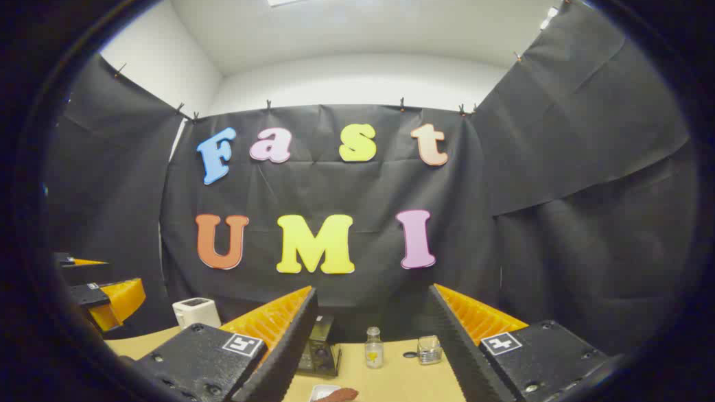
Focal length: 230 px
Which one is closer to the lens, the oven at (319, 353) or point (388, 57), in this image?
the oven at (319, 353)
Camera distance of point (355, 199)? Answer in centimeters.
105.0 cm
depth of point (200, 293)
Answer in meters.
0.779 m
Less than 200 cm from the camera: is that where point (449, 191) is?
yes
